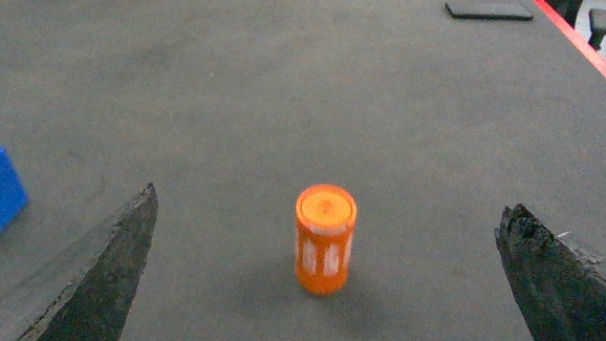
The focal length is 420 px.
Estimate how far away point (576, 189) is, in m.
0.453
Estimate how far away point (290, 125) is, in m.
0.555
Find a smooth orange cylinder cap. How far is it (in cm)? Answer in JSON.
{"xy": [325, 239], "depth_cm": 30.5}
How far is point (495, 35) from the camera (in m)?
0.833
